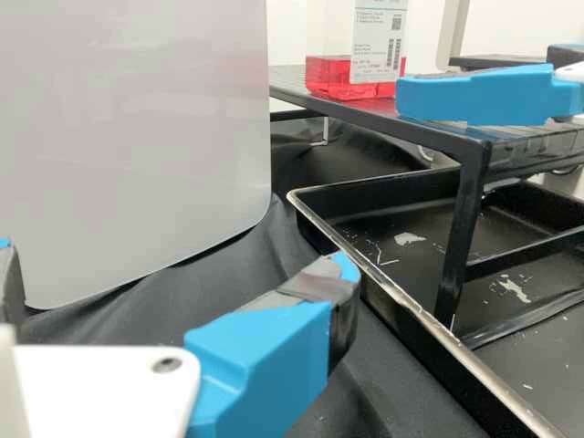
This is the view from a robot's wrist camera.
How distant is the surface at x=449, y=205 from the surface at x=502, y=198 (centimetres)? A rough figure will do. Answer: 6 centimetres
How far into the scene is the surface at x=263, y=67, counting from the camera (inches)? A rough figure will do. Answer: 14 inches
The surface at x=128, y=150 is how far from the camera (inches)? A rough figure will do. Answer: 11 inches
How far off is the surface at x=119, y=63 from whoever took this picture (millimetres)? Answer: 269 millimetres
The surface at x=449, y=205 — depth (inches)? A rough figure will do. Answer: 19 inches
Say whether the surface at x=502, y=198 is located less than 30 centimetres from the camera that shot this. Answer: no
